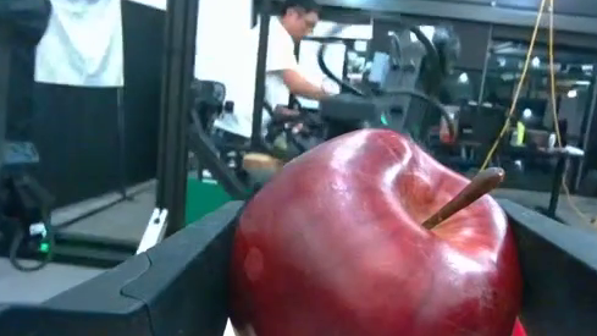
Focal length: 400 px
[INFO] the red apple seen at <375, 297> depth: 7 centimetres
